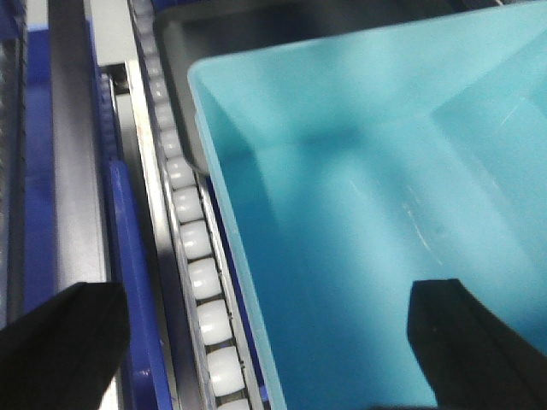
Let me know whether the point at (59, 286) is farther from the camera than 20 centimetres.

yes

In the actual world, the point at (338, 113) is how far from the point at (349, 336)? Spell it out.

eighteen centimetres

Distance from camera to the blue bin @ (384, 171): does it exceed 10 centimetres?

yes

